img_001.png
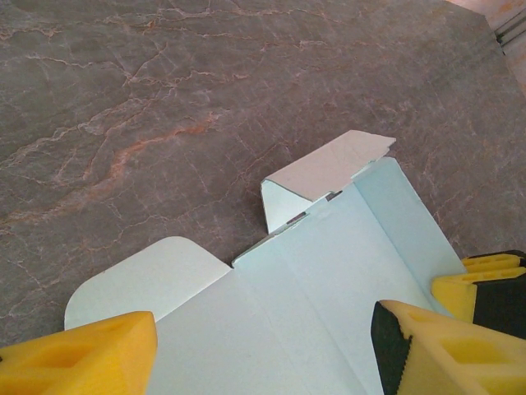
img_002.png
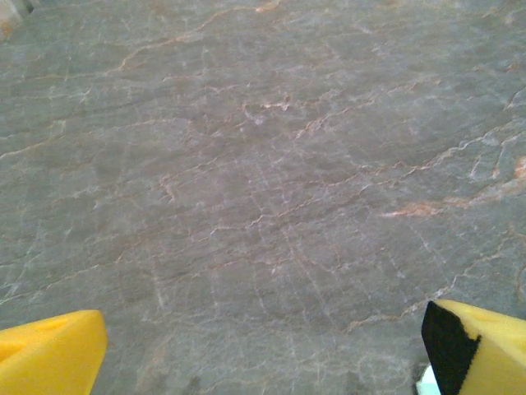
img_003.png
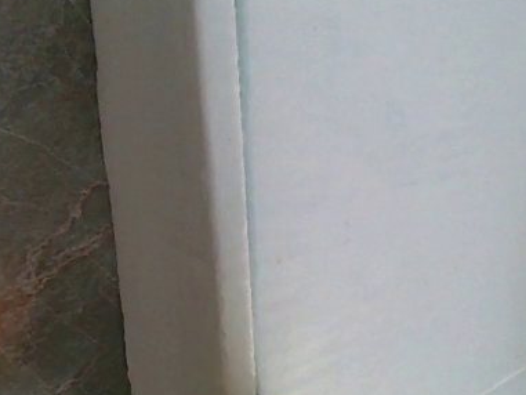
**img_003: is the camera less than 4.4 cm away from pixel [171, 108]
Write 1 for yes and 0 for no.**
0

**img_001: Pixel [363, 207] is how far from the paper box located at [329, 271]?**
7.1 cm

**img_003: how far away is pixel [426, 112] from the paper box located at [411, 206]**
1.9 cm

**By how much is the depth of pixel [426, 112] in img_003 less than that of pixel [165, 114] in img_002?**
14.1 cm

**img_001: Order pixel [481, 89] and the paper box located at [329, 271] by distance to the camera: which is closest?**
the paper box located at [329, 271]

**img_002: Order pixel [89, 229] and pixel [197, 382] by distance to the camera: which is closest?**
pixel [197, 382]

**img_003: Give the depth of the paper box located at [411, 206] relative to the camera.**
11.1 cm

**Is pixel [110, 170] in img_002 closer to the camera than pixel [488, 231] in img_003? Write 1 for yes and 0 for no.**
0

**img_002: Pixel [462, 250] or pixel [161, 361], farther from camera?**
pixel [462, 250]

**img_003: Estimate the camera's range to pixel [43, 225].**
10.0 cm

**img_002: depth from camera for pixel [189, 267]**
17.5 cm

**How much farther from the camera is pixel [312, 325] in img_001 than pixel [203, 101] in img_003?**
14.0 cm

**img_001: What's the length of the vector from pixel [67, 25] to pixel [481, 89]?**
52.8 cm

